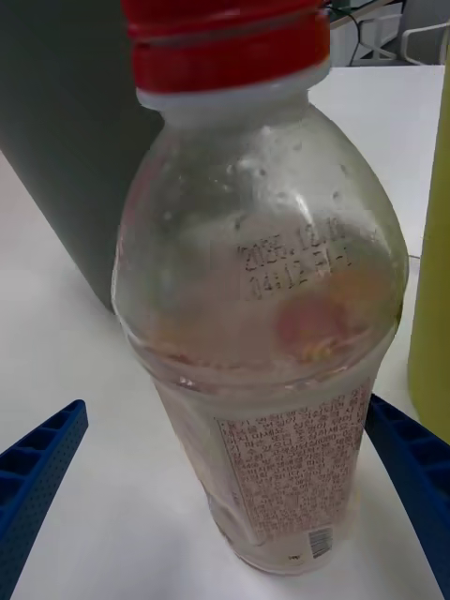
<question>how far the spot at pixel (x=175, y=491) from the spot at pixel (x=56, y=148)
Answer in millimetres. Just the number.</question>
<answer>194</answer>
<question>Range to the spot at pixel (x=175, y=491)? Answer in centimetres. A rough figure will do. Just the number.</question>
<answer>20</answer>
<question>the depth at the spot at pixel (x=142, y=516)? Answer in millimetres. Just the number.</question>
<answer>189</answer>
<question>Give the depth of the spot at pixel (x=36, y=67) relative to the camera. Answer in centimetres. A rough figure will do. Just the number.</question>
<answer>16</answer>
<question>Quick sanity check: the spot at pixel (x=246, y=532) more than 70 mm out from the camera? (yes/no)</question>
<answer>Yes.</answer>
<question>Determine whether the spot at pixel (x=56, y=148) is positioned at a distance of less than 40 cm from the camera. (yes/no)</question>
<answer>Yes.</answer>
